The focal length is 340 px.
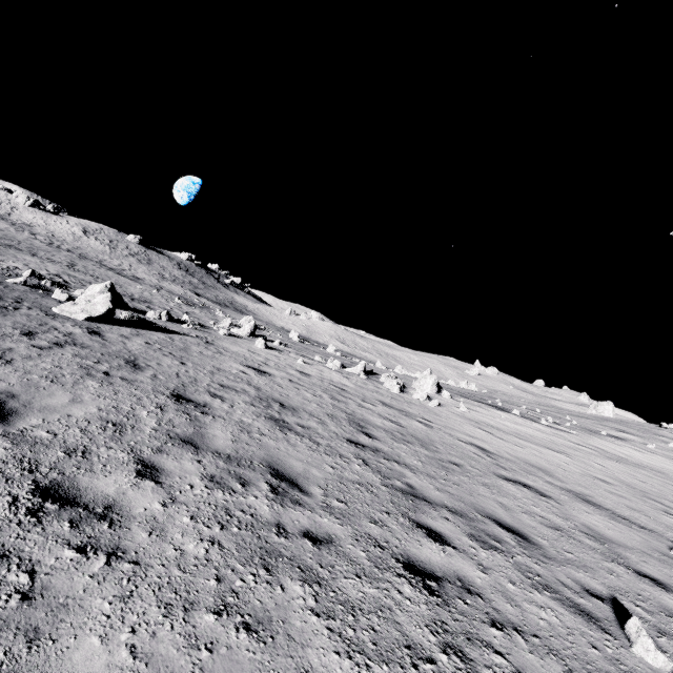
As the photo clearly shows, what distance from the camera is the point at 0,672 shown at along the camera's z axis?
1.95 metres

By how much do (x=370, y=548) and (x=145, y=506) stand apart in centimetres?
270

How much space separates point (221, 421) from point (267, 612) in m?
4.43

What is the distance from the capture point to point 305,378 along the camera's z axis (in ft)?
49.0

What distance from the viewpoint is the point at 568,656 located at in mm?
3438

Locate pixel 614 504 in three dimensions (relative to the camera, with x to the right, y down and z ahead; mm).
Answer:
(7717, 4653, 9336)

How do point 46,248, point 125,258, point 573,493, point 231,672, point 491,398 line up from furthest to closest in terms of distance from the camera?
point 125,258
point 46,248
point 491,398
point 573,493
point 231,672

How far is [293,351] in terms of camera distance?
25.3 meters

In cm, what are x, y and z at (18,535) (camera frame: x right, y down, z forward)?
(-270, 169, 286)

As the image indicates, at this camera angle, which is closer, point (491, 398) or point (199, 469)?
point (199, 469)

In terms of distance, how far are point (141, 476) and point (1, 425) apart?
6.44 ft

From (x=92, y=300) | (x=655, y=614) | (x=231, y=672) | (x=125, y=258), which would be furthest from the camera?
(x=125, y=258)

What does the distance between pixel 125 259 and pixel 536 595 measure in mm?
80501

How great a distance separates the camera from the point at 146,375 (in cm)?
823

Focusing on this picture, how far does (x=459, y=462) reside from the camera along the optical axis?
9.02m

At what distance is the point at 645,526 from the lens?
8289 millimetres

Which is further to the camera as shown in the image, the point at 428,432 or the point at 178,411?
the point at 428,432

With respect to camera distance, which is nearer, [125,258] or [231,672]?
[231,672]

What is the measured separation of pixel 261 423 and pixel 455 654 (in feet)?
17.4

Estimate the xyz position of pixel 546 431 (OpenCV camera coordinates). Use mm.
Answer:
(11173, 5069, 17922)

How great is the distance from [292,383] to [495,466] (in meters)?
7.31

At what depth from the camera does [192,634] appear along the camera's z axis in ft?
8.21

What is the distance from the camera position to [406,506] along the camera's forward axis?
5.65 metres
